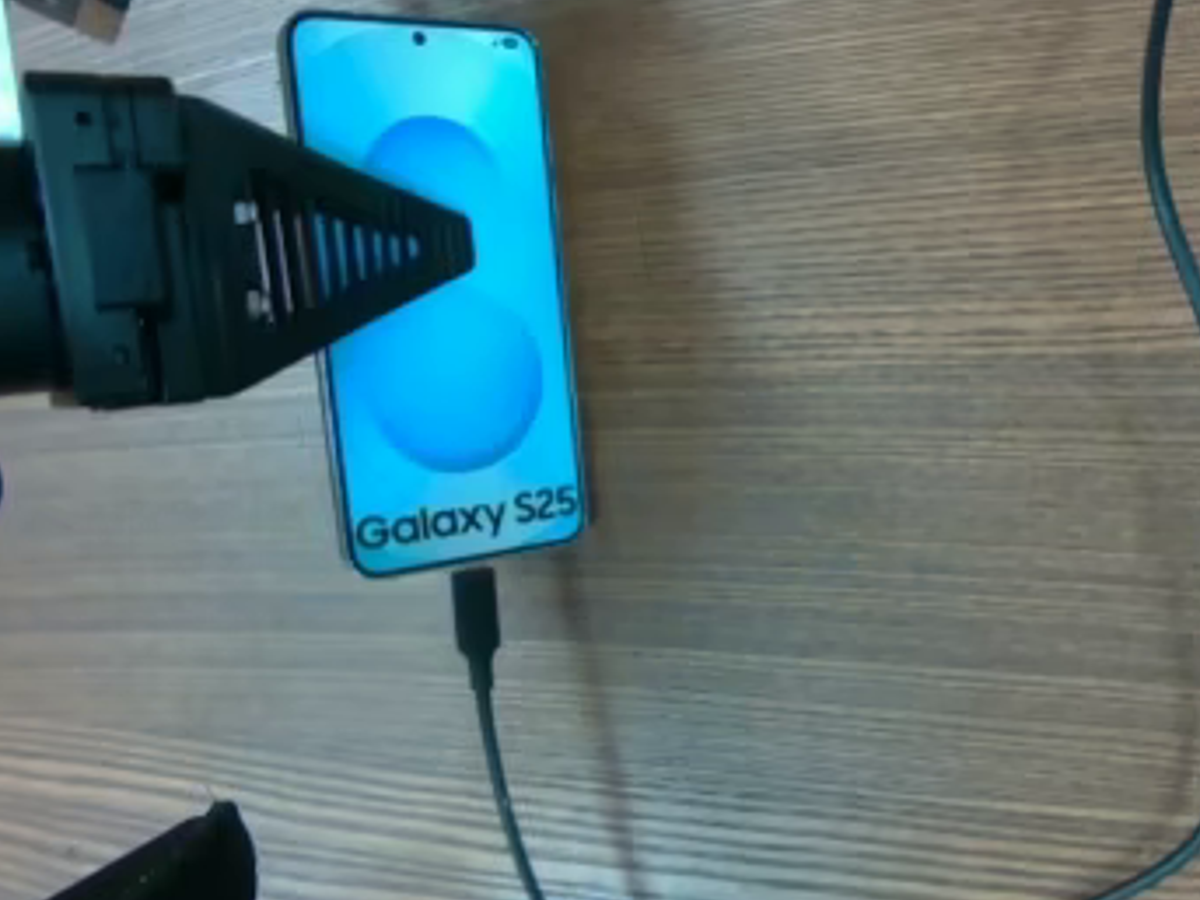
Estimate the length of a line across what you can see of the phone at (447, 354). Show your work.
Actual span: about 14.1 cm
Edge pixels: (407, 23), (472, 559)
Span in pixels = sqrt((472 - 407)^2 + (559 - 23)^2) = 540 px
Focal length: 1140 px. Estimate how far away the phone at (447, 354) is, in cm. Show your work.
Distance from the camera = focal length * actual span / span in pixels = 1140 * 14.1 / 540 = 29.8 cm
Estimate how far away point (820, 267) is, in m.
0.306
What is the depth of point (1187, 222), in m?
0.274
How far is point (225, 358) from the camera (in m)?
0.251
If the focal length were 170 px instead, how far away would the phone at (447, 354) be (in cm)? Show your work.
Distance from the camera = focal length * actual span / span in pixels = 170 * 14.1 / 540 = 4.4 cm
